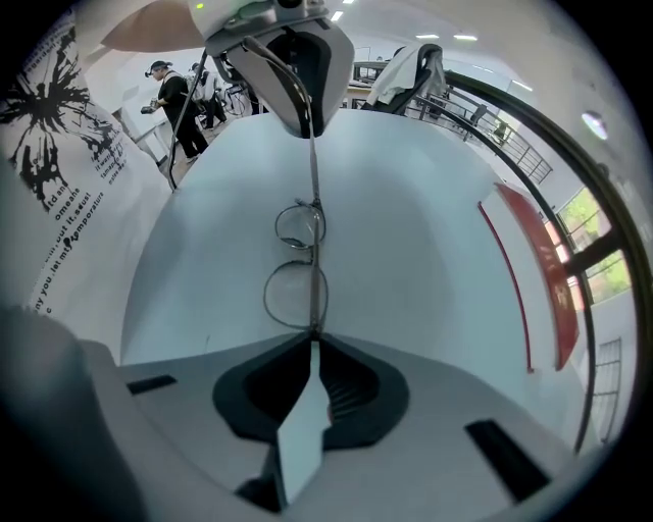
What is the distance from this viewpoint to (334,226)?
16.4 centimetres

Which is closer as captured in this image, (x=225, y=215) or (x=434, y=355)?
(x=434, y=355)

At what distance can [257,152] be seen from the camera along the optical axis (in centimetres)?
23.5

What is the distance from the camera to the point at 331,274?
14.2 cm

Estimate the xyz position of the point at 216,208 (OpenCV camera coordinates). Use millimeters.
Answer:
(-137, -69, 177)

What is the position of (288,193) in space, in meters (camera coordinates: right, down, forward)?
(-0.040, -0.085, 0.185)

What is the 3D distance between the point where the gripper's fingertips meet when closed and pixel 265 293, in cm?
5.5

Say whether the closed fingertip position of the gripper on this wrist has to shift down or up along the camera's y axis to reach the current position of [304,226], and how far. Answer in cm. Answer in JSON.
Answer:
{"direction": "up", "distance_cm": 8.9}

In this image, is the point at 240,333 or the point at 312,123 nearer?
the point at 312,123

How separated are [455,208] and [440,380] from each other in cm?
23.6

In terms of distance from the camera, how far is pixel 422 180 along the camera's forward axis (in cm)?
20.9

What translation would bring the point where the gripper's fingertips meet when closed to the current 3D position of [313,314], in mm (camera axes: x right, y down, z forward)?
(2, -6, 22)

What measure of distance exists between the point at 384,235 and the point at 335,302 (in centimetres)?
9.2

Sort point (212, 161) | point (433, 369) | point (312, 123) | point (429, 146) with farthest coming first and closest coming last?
point (429, 146)
point (212, 161)
point (433, 369)
point (312, 123)

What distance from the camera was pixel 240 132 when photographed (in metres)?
0.290

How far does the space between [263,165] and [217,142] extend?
216 millimetres

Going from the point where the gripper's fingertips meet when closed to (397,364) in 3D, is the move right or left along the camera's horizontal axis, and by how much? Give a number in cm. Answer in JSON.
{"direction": "right", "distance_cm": 7.8}

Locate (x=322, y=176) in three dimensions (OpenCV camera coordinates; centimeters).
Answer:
(0.4, -11.7, 20.0)

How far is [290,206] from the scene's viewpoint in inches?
6.89

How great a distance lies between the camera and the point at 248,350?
0.403 feet

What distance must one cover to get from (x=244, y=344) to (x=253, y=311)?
0.030 meters

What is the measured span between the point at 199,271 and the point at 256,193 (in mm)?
120

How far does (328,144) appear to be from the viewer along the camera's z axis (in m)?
0.246

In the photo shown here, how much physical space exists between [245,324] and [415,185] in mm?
288

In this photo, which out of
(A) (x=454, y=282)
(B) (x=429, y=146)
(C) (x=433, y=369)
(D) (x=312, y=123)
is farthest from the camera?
(B) (x=429, y=146)

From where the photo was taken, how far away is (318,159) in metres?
0.220
